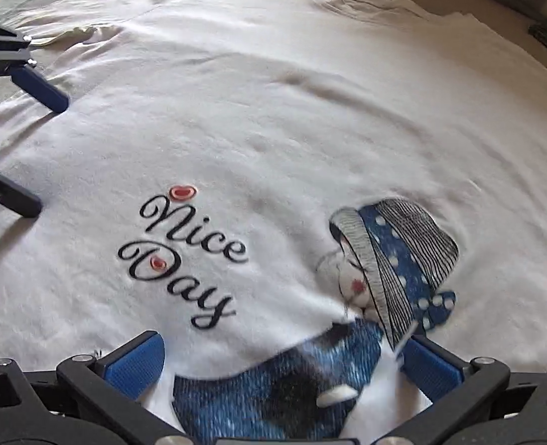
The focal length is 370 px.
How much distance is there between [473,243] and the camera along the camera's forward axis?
0.17 meters

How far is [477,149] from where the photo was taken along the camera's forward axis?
20.4cm

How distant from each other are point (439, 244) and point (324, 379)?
8.6 centimetres

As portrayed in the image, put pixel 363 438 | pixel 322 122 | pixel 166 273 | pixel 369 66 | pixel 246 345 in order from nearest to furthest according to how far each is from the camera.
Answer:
pixel 363 438 < pixel 246 345 < pixel 166 273 < pixel 322 122 < pixel 369 66

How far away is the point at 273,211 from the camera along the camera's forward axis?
0.19 m

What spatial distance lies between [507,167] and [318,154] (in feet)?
0.39

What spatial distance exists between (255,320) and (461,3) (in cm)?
42.9

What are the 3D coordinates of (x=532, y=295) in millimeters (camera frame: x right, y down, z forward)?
(128, 33, 150)

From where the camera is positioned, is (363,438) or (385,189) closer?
(363,438)

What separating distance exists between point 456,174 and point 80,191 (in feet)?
0.72

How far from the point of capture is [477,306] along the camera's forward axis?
0.15 metres

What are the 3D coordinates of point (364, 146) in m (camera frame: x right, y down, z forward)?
(0.051, -0.044, 0.208)

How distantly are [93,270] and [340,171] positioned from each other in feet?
0.46

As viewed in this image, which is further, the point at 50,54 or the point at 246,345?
the point at 50,54

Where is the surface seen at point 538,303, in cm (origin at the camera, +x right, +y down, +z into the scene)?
(13.0, 3.7, 14.8)

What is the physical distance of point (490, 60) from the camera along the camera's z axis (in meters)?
0.27

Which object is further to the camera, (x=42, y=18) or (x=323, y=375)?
(x=42, y=18)

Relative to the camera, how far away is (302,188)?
0.19 metres

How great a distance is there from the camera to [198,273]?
0.17 m

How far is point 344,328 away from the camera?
0.500ft

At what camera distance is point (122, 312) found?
0.16 m

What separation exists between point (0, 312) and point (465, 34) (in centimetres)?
41.9

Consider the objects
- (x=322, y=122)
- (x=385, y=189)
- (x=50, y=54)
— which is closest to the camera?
(x=385, y=189)
